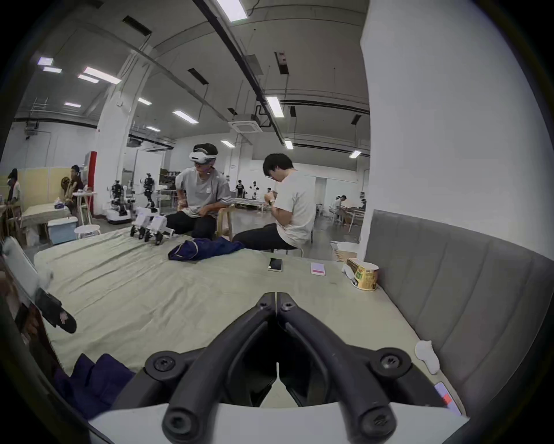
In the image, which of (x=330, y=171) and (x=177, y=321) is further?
(x=330, y=171)

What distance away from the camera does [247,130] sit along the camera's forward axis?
5.58 meters

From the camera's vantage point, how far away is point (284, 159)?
1272mm

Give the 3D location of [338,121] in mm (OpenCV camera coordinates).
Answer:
(3168, -5178, 7012)

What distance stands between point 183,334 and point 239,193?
348.93 inches

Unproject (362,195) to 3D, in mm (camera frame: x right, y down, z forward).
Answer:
(4619, -1451, 8010)

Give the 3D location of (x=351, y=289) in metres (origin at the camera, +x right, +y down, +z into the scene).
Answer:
(0.344, 0.310, 0.674)

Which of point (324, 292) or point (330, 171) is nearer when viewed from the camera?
point (324, 292)

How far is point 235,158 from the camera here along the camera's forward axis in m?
8.73

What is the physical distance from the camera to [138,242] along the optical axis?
0.83 meters

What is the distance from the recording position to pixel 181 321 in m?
0.37

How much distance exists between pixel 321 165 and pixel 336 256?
6.91m

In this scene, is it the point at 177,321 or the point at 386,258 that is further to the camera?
the point at 386,258

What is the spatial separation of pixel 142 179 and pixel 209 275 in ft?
14.01

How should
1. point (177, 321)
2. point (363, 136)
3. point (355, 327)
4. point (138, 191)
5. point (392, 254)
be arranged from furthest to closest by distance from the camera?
point (363, 136) → point (138, 191) → point (392, 254) → point (355, 327) → point (177, 321)

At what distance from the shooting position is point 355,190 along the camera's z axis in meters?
8.08

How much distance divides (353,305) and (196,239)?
0.87m

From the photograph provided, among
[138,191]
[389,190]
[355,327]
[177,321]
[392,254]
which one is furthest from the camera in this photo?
[138,191]

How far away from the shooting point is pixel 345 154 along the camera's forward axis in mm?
7996

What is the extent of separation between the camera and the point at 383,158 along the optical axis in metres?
1.03

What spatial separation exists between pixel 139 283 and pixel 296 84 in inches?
282.06

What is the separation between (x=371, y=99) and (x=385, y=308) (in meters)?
1.78

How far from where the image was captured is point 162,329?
313 mm
